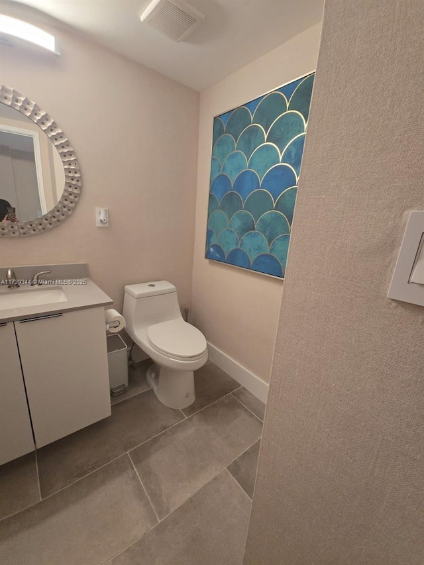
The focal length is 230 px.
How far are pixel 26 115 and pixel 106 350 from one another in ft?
4.40

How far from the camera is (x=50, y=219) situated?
139 cm

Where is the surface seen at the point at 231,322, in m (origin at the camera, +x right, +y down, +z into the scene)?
(0.16, 0.34, 1.89)

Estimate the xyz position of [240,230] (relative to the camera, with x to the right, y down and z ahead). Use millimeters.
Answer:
(204, -374, 1646)

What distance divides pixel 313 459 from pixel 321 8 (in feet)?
6.00

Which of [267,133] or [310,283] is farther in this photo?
[267,133]

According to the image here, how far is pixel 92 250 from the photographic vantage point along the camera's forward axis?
1596 millimetres

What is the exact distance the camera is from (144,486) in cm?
112

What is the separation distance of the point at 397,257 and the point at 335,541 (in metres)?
0.64

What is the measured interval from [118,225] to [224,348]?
1.31 m

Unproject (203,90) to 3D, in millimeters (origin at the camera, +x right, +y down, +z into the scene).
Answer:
(-69, -1491, 1766)

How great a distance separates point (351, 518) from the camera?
0.48 m

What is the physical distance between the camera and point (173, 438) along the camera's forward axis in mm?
1364

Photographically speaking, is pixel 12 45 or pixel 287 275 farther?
pixel 12 45

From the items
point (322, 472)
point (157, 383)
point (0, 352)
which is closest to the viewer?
point (322, 472)

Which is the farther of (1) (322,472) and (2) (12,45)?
(2) (12,45)

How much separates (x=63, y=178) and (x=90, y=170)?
173 millimetres

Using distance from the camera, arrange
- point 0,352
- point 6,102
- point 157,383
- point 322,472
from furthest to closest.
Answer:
1. point 157,383
2. point 6,102
3. point 0,352
4. point 322,472

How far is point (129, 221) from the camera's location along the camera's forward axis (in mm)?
1703

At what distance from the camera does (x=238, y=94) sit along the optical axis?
1.52m

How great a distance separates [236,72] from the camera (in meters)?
1.52

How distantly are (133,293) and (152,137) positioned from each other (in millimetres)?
1149

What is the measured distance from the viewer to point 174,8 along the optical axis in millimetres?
1063
